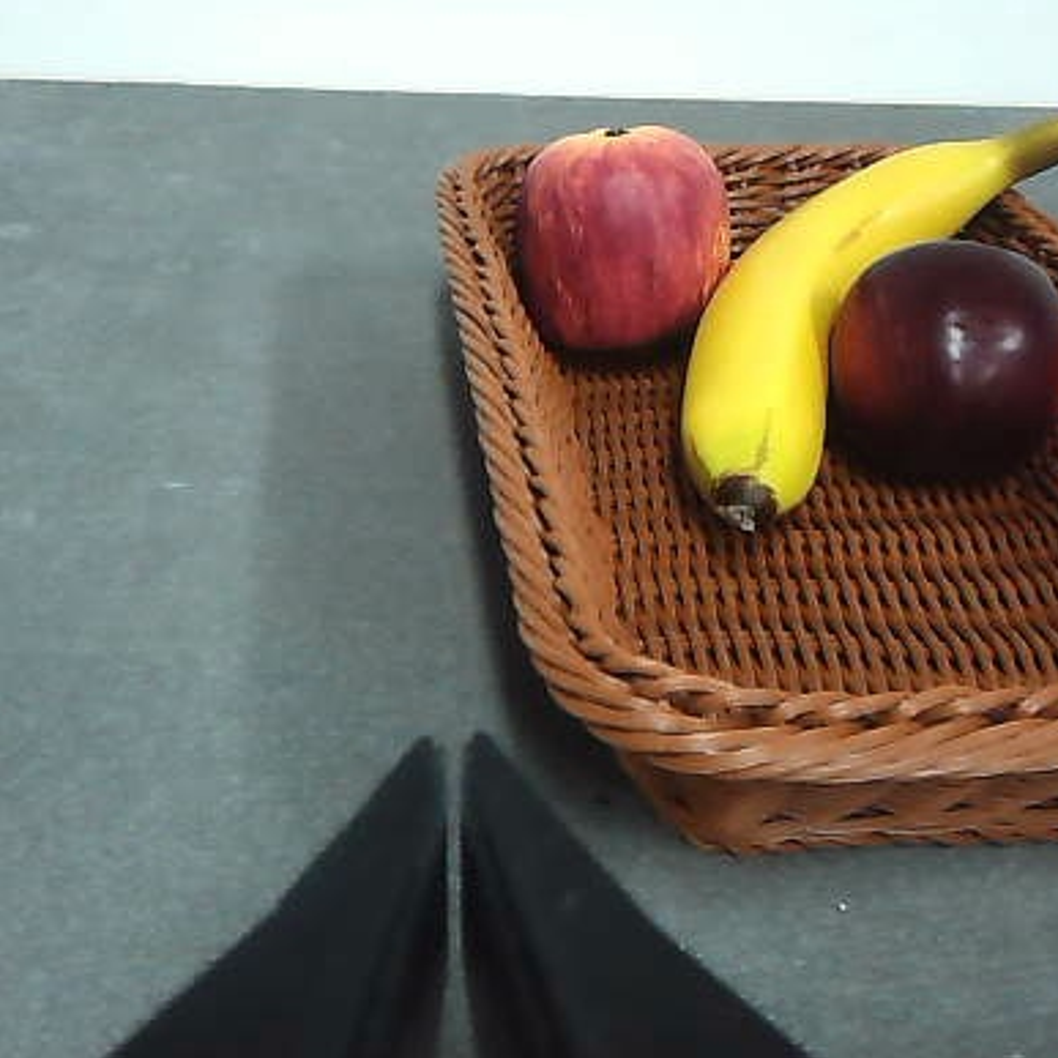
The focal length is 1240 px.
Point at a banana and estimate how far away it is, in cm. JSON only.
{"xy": [758, 351], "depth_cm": 34.6}
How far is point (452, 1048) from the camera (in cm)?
22.5
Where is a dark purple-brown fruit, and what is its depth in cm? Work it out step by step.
Location: (955, 334)
Opposite edges: (951, 241), (951, 479)
Size in pixels = 479 - 241 = 238 px
Actual size: about 6.6 cm
Distance from the camera = focal length * actual size / size in pixels = 1240 * 6.6 / 238 = 34.4 cm
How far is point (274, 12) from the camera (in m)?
0.692
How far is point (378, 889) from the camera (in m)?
0.091
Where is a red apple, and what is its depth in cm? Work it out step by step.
Location: (627, 228)
Opposite edges: (624, 129), (624, 348)
Size in pixels = 348 - 129 = 219 px
Actual size: about 6.9 cm
Distance from the camera = focal length * actual size / size in pixels = 1240 * 6.9 / 219 = 39.1 cm
